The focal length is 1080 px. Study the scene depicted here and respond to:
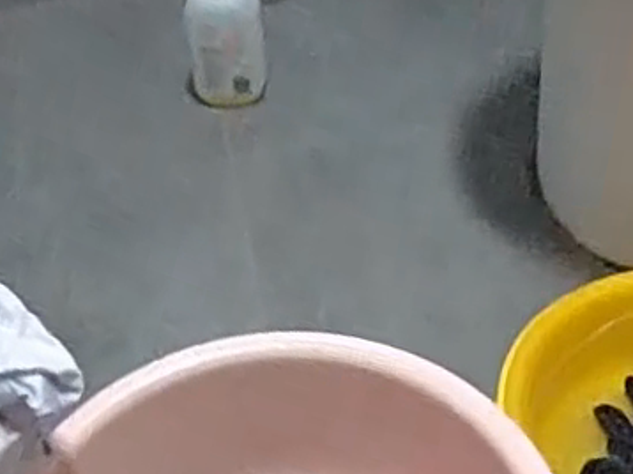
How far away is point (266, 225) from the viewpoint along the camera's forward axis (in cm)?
115.5

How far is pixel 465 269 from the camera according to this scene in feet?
3.574

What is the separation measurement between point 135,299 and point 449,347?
0.322 m

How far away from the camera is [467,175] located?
1179 millimetres

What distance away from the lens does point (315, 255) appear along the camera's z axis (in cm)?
111.9

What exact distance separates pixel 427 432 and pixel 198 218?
427mm

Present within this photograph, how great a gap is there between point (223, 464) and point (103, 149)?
1.776 ft

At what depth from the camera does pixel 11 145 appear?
1297 millimetres

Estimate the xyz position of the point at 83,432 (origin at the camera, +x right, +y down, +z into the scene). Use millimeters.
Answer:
(-172, 144, 782)

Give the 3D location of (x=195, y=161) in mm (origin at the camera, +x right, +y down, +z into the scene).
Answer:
(-139, -86, 1233)

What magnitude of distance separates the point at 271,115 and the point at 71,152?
0.242 meters

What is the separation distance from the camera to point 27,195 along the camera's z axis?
1.237 m

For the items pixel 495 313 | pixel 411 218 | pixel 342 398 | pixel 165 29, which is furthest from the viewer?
pixel 165 29

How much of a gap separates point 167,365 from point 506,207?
47.8 cm

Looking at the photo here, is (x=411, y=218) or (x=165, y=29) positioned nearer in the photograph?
(x=411, y=218)

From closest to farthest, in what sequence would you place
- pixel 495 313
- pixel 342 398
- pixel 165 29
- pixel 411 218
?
pixel 342 398, pixel 495 313, pixel 411 218, pixel 165 29

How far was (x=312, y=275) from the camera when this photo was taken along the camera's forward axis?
1.098m

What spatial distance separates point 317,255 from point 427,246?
0.373 feet

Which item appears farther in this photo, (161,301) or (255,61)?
(255,61)

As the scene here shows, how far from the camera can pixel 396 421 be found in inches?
34.04

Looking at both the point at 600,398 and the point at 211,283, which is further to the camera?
the point at 211,283

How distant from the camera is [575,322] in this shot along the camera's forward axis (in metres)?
0.867

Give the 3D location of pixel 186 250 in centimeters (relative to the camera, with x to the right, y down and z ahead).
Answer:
(-13.9, 1.4, 114.6)
